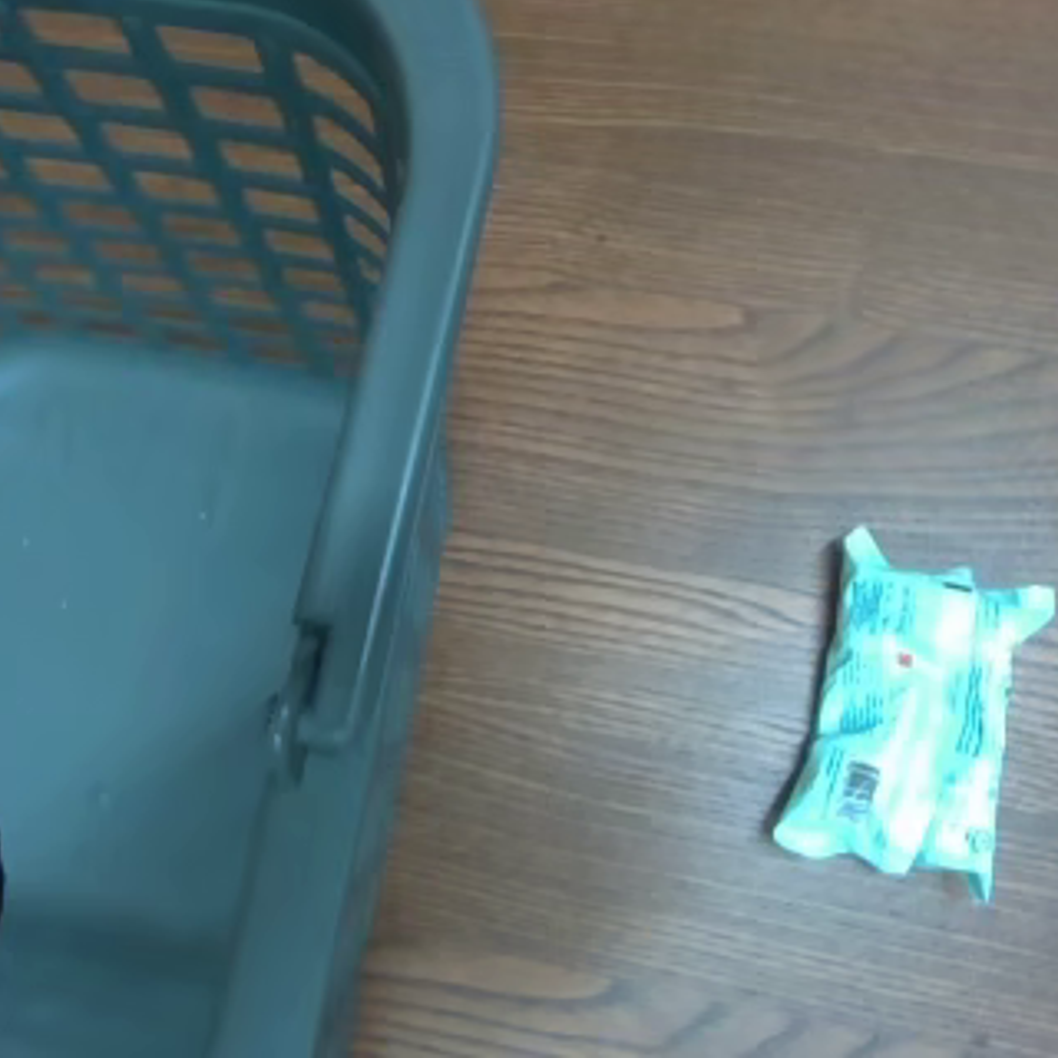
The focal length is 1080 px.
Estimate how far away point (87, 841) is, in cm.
41.4
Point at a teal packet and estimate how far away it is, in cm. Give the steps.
Location: (894, 798)
Edge pixels: (881, 867), (952, 572)
Size in pixels = sqrt((952 - 881)^2 + (867 - 572)^2) = 303 px
Real size: about 11.4 cm
Depth = focal length * real size / size in pixels = 1080 * 11.4 / 303 = 40.6 cm
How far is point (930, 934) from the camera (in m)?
0.413
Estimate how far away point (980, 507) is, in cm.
45.3
